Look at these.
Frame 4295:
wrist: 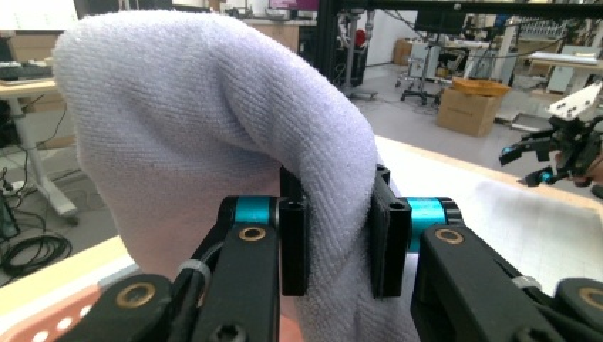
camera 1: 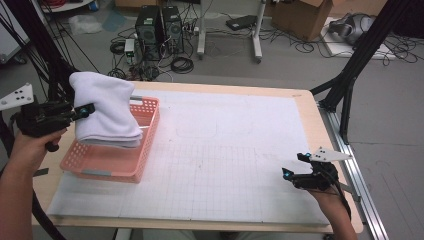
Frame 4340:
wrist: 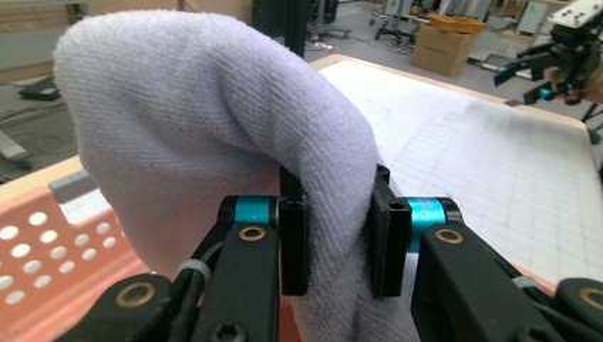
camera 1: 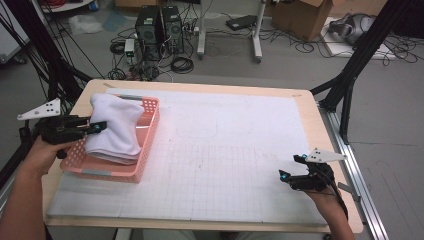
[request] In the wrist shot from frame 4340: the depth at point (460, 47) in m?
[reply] Around 2.59 m
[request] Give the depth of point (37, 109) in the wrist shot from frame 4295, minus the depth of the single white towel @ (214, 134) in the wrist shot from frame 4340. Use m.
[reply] 1.53 m
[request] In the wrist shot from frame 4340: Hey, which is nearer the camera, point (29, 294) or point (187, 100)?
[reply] Point (187, 100)
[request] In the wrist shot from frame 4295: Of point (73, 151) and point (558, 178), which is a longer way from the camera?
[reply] Point (73, 151)
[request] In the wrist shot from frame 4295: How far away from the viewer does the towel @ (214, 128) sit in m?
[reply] Around 0.09 m
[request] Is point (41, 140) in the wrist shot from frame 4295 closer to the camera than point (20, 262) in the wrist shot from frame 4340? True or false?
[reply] False
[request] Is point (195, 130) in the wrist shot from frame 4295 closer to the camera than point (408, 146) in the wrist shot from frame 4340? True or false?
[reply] True
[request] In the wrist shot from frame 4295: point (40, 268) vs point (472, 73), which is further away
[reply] Point (472, 73)
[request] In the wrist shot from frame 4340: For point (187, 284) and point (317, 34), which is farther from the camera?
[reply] Point (317, 34)
